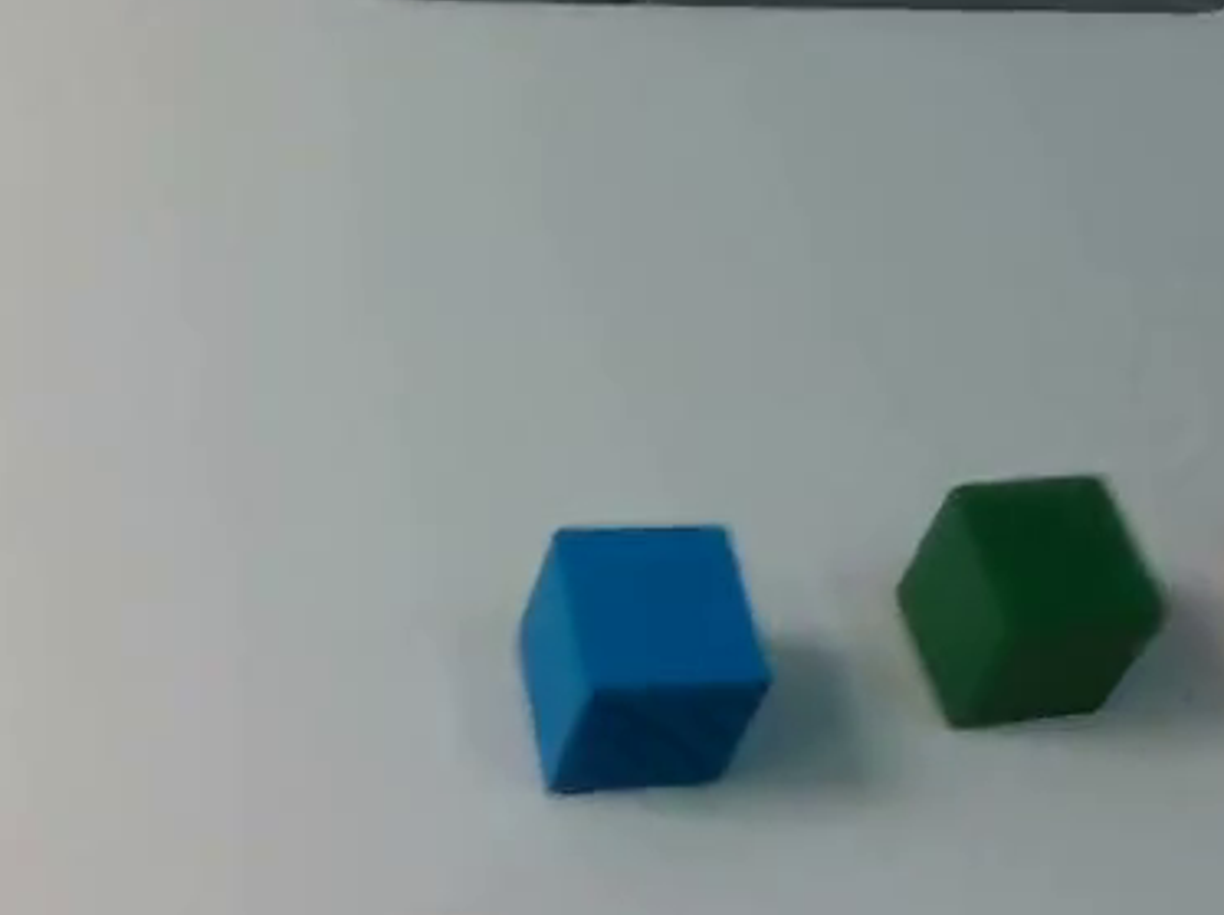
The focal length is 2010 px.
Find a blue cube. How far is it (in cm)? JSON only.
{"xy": [641, 650], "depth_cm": 49.6}
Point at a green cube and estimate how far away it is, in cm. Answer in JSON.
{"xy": [1028, 591], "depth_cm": 53.9}
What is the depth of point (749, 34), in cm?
76.1
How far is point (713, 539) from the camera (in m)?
0.524
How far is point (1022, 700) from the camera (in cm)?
56.2
